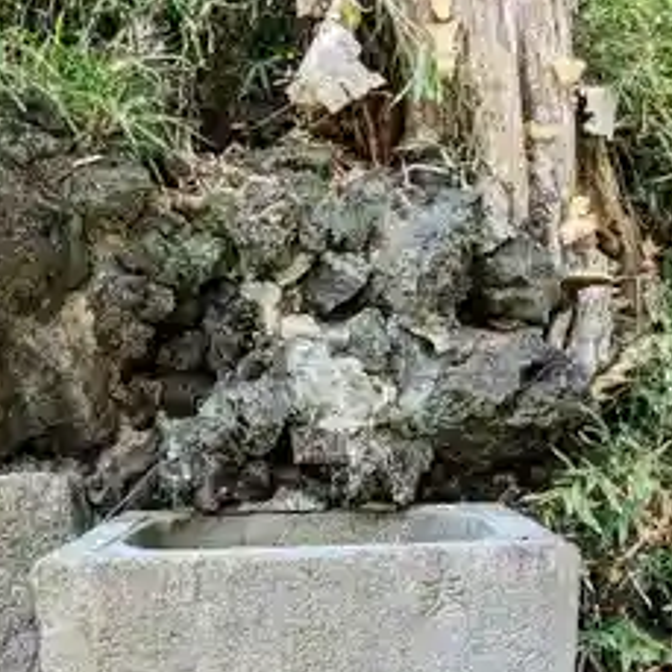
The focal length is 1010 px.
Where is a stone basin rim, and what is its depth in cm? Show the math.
Position in the image: (303, 535)
Endpoints: (39, 564), (556, 535)
Apparent size = sqrt((556 - 39)^2 + (564 - 535)^2) = 518 px
Physical size ≈ 83.8 cm
Depth = focal length * physical size / apparent size = 1010 * 83.8 / 518 = 163.4 cm
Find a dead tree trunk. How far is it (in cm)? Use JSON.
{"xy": [503, 42], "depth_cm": 191.0}
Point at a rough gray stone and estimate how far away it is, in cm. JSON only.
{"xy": [306, 670], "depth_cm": 131.3}
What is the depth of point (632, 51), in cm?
205.4
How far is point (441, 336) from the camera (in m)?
1.679
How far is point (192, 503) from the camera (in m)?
1.664
